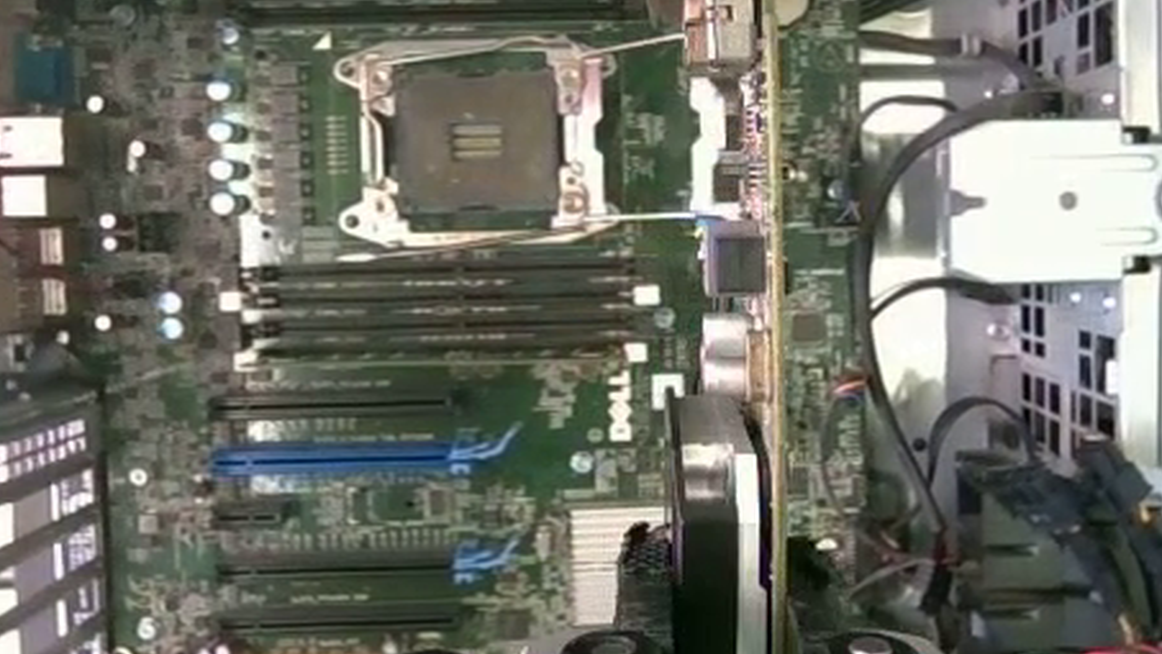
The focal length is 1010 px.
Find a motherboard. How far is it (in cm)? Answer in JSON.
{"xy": [404, 244], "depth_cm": 37.3}
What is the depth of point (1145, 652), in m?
0.294
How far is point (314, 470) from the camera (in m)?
0.374
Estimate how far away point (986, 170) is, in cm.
30.1
